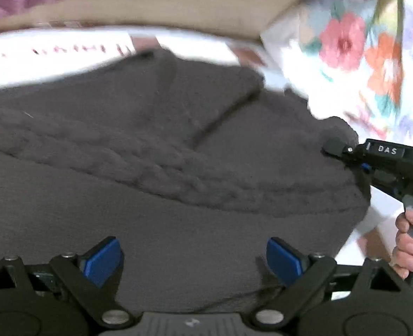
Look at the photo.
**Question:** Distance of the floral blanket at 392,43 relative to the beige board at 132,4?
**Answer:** ~23.6 inches.

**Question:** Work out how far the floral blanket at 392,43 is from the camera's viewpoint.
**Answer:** ~19.0 inches.

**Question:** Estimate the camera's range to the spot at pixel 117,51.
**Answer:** ~14.1 inches.

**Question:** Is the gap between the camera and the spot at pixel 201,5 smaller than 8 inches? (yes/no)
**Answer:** No.

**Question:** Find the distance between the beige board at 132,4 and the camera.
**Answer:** ~13.8 inches.

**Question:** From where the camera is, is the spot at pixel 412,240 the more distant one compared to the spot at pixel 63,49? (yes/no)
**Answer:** No.

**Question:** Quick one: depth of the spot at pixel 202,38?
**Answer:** ~18.3 inches.

